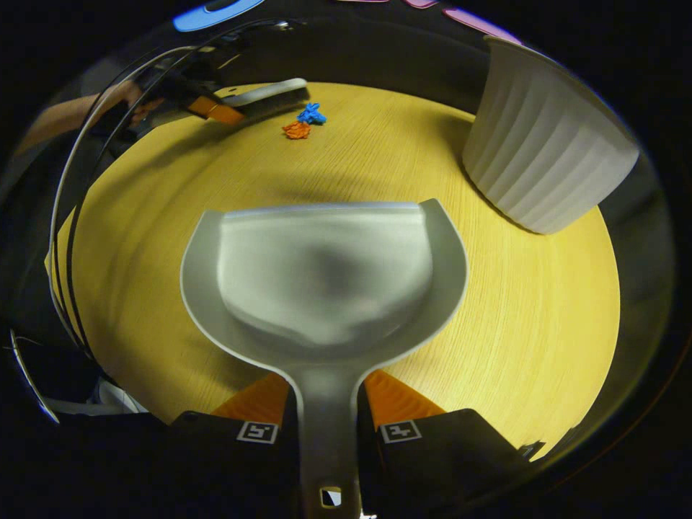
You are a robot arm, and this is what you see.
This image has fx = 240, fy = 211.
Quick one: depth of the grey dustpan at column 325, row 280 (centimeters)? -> 16.6 cm
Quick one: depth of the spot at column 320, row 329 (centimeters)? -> 15.2 cm
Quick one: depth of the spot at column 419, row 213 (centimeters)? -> 18.6 cm
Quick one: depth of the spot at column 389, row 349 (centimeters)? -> 13.2 cm
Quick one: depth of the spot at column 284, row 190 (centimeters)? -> 22.8 cm
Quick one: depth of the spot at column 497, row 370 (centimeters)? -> 15.0 cm
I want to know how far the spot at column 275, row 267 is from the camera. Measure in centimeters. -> 16.8 cm
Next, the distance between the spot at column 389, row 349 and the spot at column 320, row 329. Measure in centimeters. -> 5.0 cm
